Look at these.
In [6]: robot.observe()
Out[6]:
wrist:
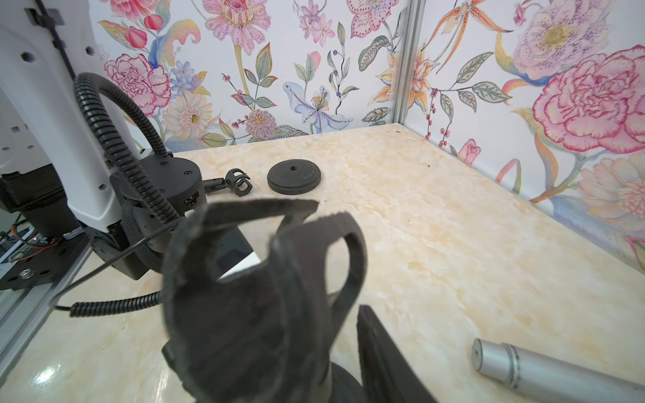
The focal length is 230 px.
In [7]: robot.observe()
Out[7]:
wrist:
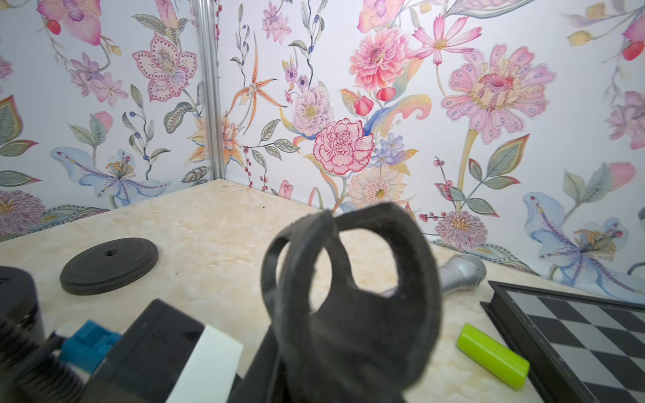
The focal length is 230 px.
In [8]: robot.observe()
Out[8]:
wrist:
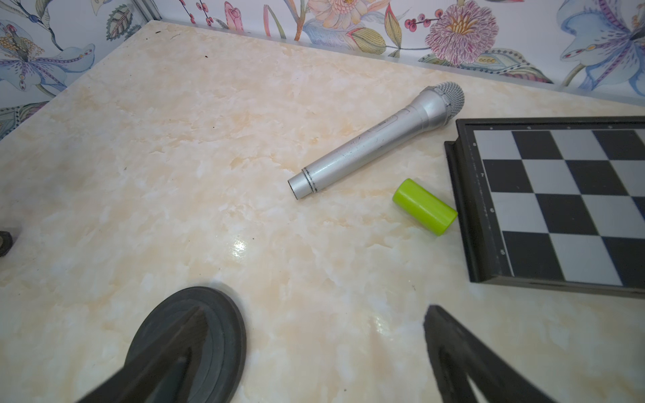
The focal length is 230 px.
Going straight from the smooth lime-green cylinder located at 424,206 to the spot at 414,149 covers 9.4 cm.
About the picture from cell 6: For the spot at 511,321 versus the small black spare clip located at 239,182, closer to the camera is the spot at 511,321.
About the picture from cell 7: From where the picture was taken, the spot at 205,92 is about 69.9 cm away.
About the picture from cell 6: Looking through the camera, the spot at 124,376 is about 21.6 cm away.
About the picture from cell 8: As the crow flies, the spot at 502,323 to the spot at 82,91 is 74.1 cm.
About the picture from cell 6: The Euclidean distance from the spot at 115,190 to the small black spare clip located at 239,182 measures 26.9 cm.
